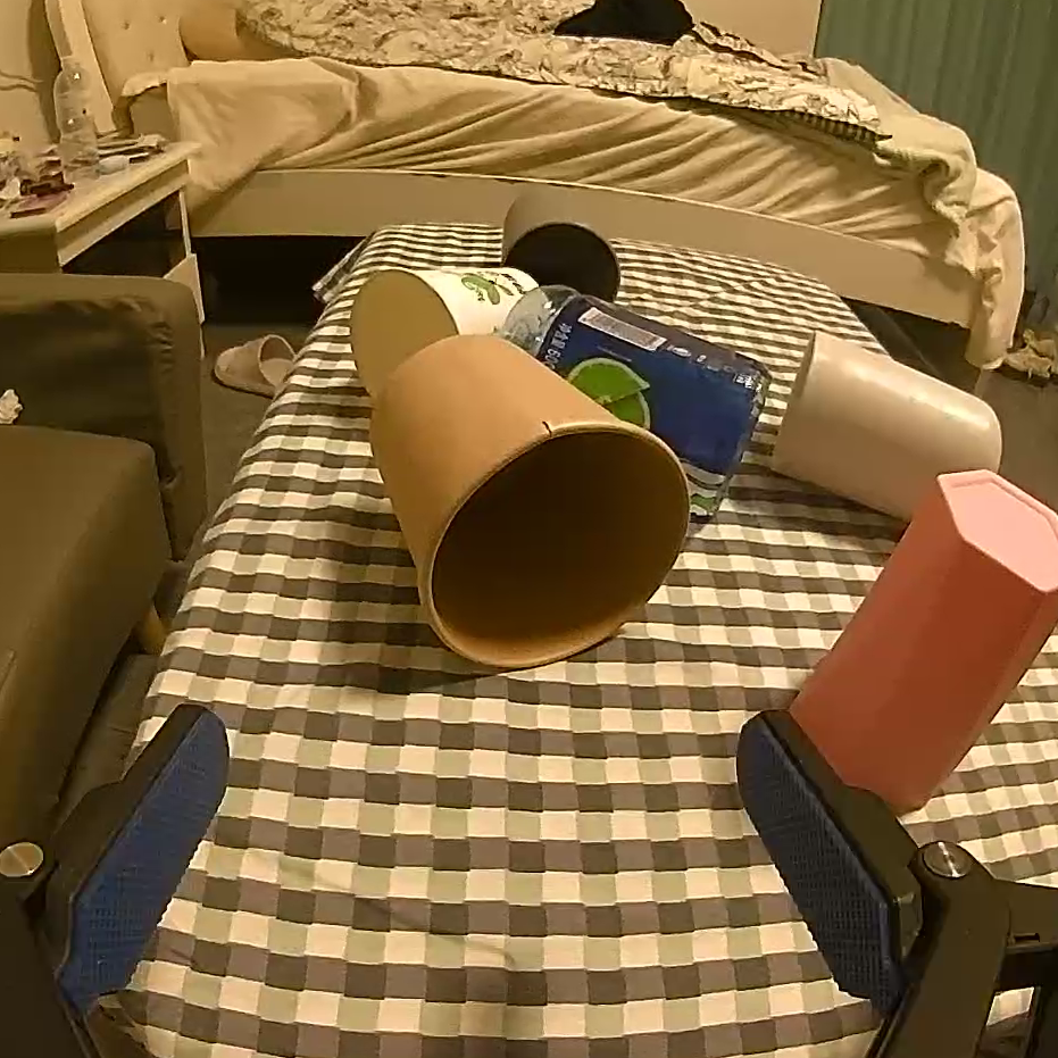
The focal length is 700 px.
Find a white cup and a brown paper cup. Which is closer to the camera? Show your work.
White cup: at (402, 313), depth ≈ 29.1 cm
Brown paper cup: at (541, 513), depth ≈ 25.4 cm
Comparison: 25.4 < 29.1
Closer to the camera: brown paper cup
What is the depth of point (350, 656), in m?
0.218
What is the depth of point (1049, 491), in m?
1.237
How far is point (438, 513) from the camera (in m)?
0.178
